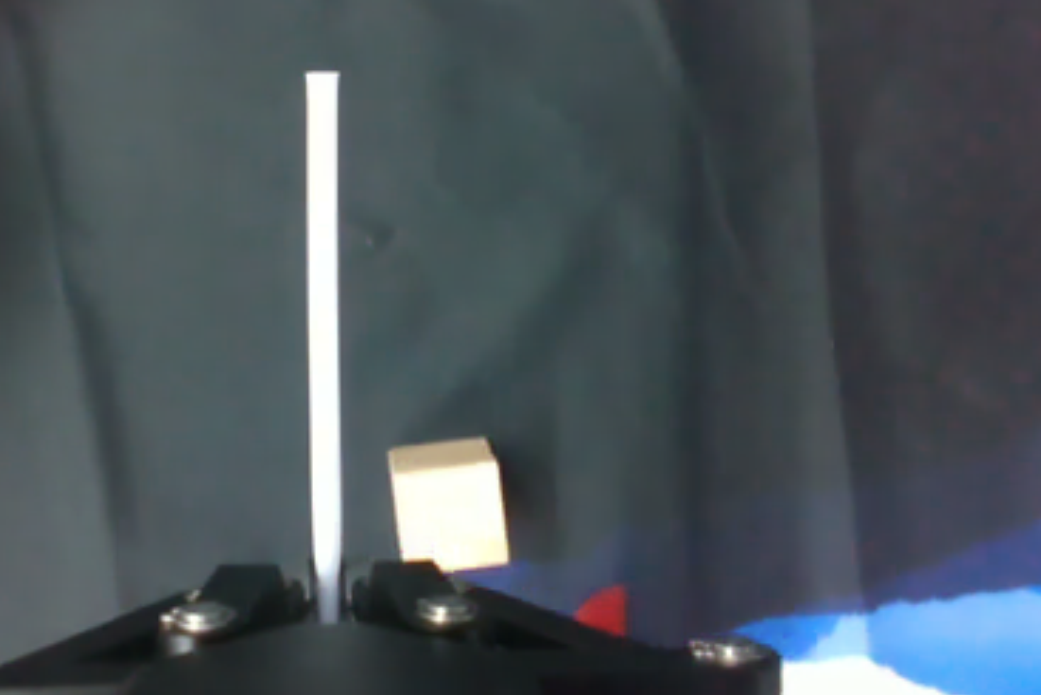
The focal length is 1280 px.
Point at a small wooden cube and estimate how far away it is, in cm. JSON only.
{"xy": [443, 475], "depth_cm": 36.4}
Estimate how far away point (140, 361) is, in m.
0.389
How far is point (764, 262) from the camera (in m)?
0.386
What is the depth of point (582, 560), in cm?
39.3
